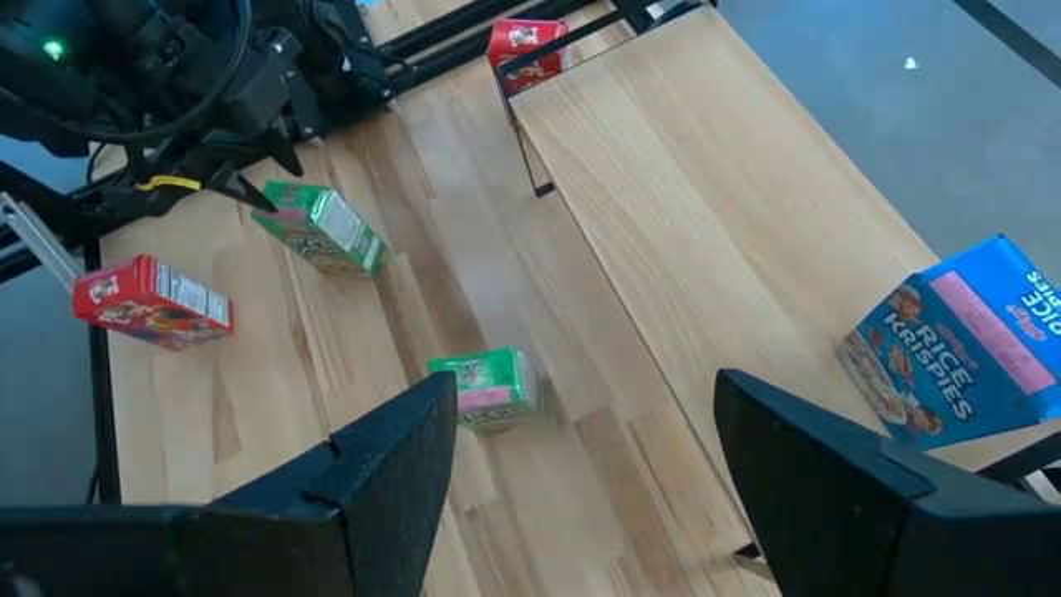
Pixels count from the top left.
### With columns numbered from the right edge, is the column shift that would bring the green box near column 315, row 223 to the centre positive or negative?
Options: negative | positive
negative

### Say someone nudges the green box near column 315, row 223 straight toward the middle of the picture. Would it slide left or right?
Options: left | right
right

